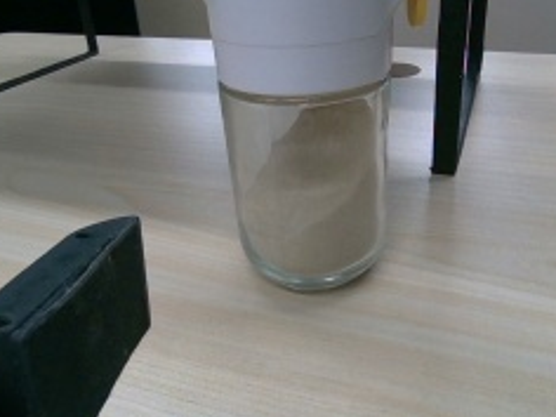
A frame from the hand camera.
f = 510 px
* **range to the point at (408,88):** 50.7 cm.
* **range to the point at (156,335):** 22.2 cm.
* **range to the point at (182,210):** 31.6 cm.
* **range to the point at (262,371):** 20.2 cm.
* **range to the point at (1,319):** 6.4 cm.
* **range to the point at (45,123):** 46.7 cm.
